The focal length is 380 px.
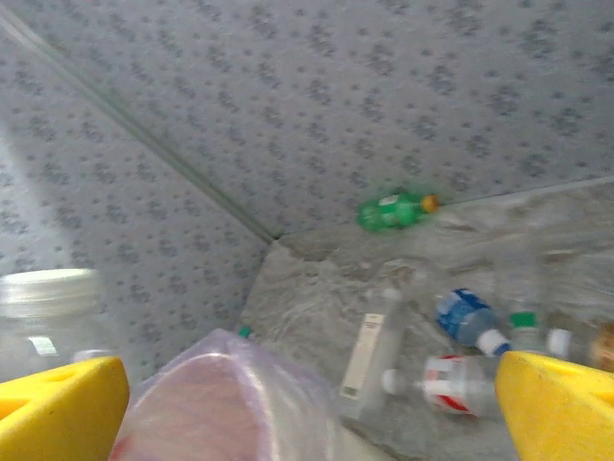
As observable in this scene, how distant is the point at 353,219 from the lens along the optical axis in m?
0.846

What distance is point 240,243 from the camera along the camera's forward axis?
98.5cm

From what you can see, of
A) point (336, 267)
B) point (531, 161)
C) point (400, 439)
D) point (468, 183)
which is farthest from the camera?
point (336, 267)

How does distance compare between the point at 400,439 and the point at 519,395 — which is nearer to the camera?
the point at 519,395

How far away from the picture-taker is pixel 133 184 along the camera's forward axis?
31.89 inches

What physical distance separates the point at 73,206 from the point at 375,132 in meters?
0.590

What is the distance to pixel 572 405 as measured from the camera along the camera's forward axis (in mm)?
69

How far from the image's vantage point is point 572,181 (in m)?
0.550

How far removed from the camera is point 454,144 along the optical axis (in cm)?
58.7

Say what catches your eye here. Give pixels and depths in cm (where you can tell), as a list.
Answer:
- capped bottle [44, 293]
- bin [225, 403]
- loose bottles [460, 322]: 46.9 cm

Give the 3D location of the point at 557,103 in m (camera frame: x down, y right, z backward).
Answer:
(-0.164, 0.320, -0.476)

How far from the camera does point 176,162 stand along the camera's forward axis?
868 mm

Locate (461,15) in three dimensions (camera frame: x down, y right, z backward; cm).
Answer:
(-25.0, 17.8, -43.1)

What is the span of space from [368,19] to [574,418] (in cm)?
50.4

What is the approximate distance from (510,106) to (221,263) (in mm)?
703

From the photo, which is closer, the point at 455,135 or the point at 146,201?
the point at 455,135

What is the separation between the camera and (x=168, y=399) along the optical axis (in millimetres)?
399

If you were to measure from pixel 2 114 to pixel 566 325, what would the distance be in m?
0.940
